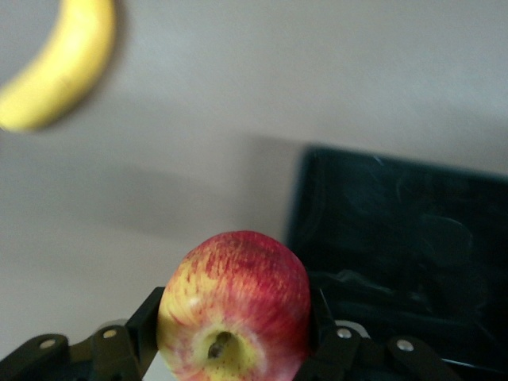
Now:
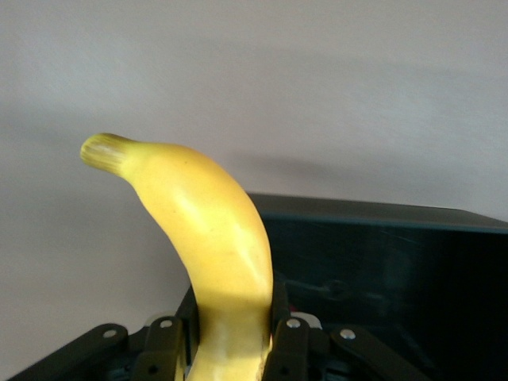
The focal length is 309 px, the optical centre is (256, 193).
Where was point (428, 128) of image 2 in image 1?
out of view
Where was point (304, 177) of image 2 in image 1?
[406, 135]
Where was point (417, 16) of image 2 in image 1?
out of view
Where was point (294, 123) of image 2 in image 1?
[405, 70]
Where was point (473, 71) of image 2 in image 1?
out of view
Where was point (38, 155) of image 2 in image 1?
[126, 89]
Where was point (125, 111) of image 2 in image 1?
[217, 46]
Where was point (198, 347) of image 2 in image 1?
moved
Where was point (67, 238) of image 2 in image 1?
[145, 179]
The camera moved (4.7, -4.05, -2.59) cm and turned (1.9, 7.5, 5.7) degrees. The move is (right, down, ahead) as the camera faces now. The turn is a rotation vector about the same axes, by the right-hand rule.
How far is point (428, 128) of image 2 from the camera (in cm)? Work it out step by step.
In image 1: out of view, so can't triangulate
Depth ~ 33.6 cm
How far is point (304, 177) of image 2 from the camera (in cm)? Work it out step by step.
In image 1: (406, 135)
Lens distortion: small
Corrected for the turn = (406, 135) rotated by (-1.9, -7.5, -5.7) degrees = (353, 136)
Disparity in x = 353 - 304 = 49 px
Pixels from centre = 353 - 256 = 97 px
Depth = (focal length * move right - pixels from centre * move ahead) / disparity = (309 * 4.7 - 97 * (-2.59)) / 49 = (1452.3 - (-251.23)) / 49 = 1703.53 / 49 = 34.8 cm
